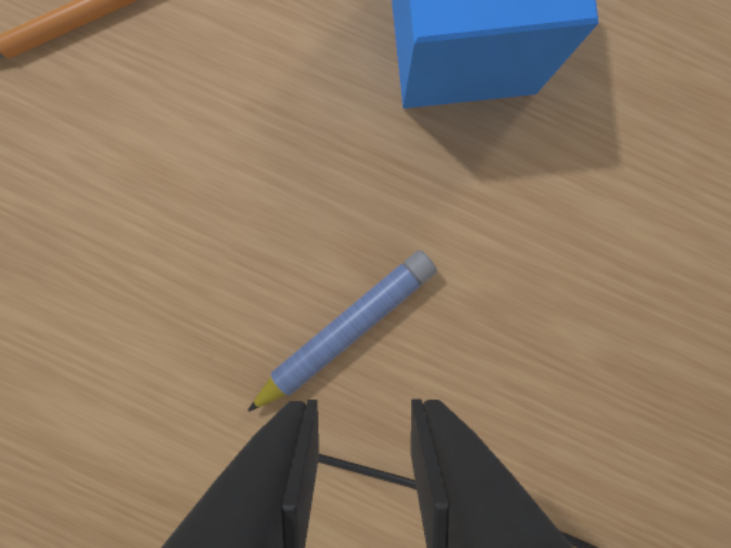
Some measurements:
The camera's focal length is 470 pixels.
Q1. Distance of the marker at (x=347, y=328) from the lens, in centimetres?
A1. Depth: 18.2cm.

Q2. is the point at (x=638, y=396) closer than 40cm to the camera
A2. yep

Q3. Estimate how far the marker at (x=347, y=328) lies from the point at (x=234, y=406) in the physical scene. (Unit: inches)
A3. Roughly 2.4in.

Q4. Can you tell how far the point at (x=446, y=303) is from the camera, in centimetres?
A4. I'd say 19.4cm.

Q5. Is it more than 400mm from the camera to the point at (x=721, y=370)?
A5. nope

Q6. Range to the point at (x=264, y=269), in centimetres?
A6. About 19.5cm from the camera.

